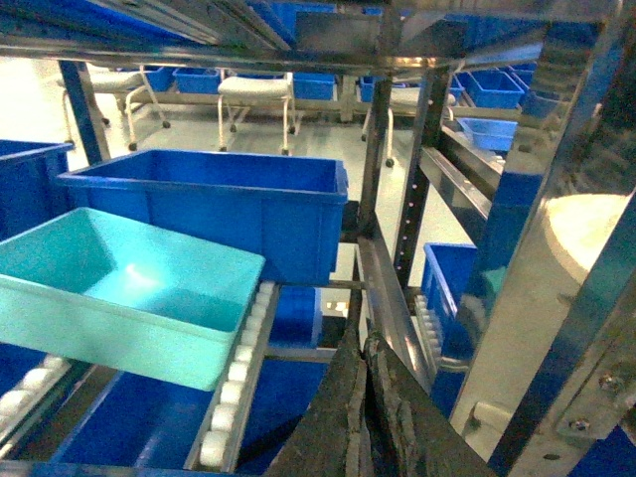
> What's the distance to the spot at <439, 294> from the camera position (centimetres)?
About 100.0 centimetres.
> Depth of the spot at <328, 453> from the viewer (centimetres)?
About 6.2 centimetres.
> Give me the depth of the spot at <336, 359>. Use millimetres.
About 85 millimetres.
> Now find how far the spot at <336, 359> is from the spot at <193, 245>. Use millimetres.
About 633 millimetres.
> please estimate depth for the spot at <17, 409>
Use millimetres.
About 425 millimetres.
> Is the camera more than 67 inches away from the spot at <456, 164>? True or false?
False.
